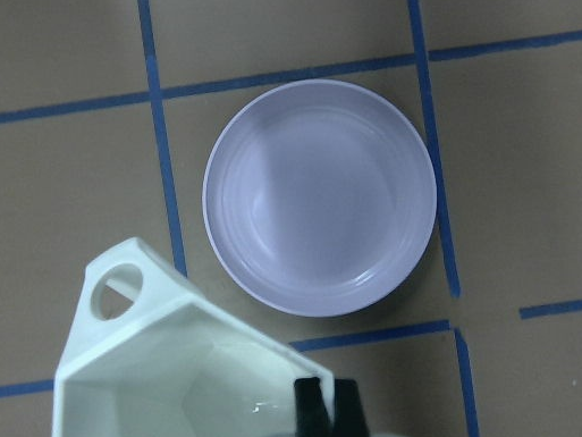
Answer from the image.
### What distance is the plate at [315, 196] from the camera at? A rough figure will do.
Roughly 47 cm.

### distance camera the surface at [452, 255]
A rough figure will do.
Estimated at 47 cm.

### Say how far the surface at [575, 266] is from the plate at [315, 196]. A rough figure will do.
They're about 24 cm apart.

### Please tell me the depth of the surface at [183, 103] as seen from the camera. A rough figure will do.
Around 47 cm.

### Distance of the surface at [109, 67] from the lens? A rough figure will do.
It's roughly 47 cm from the lens.

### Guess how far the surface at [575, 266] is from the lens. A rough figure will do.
Around 47 cm.

